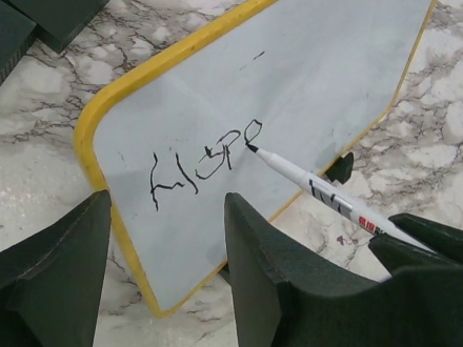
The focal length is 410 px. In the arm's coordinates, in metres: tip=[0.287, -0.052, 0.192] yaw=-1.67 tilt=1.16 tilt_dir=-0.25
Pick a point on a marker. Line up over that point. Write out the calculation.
Marker: pixel (323, 191)
Where the gripper would land: (137, 214)
Offset right in the picture ≈ 0.092 m
Offset up in the picture ≈ 0.013 m
Picture right, in the arm's axes = (cos(yaw), sin(yaw)) = (cos(-1.67), sin(-1.67)) = (-0.099, -0.995)
Picture up, in the arm's axes = (-sin(yaw), cos(yaw)) = (0.995, -0.099)
Move = offset right × picture right + offset up × picture up = 0.092 × (-0.099, -0.995) + 0.013 × (0.995, -0.099) = (0.004, -0.093) m
Goal = tip + move = (0.287, -0.052) + (0.004, -0.093) = (0.291, -0.145) m
Distance to move = √(0.004² + (-0.093)²) = 0.093 m
Lined up to begin with (within 0.02 m)? 0.093 ≥ 0.02, so no
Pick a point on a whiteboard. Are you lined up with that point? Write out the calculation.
Whiteboard: pixel (298, 79)
Where the gripper would land: (137, 214)
Offset right in the picture ≈ 0.086 m
Offset up in the picture ≈ 0.077 m
Picture right, in the arm's axes = (cos(yaw), sin(yaw)) = (cos(-1.67), sin(-1.67)) = (-0.099, -0.995)
Picture up, in the arm's axes = (-sin(yaw), cos(yaw)) = (0.995, -0.099)
Move = offset right × picture right + offset up × picture up = 0.086 × (-0.099, -0.995) + 0.077 × (0.995, -0.099) = (0.068, -0.093) m
Goal = tip + move = (0.287, -0.052) + (0.068, -0.093) = (0.355, -0.145) m
Distance to move = √(0.068² + (-0.093)²) = 0.115 m
Lined up (within 0.02 m)? 0.115 ≥ 0.02, so no
